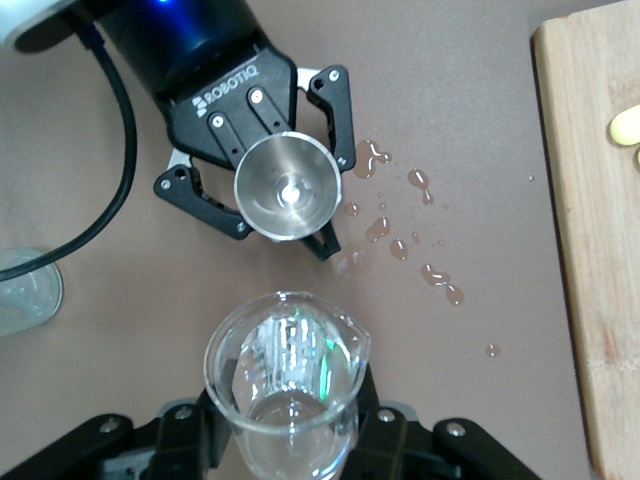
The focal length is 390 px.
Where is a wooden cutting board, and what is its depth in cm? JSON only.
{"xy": [587, 50], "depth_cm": 25.1}
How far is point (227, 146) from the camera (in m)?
0.177
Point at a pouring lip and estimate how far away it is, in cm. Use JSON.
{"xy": [241, 420], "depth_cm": 11.9}
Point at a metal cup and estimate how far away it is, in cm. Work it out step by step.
Position in the image: (287, 194)
Edges: (268, 136), (306, 236)
Apparent span = √((306 − 268)² + (236 − 136)²) = 107 px
Actual span ≈ 4.3 cm
Distance = focal length × actual span ÷ apparent span = 390 × 4.3 ÷ 107 = 15.7 cm
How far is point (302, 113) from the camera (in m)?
0.299
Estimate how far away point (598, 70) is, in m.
0.251
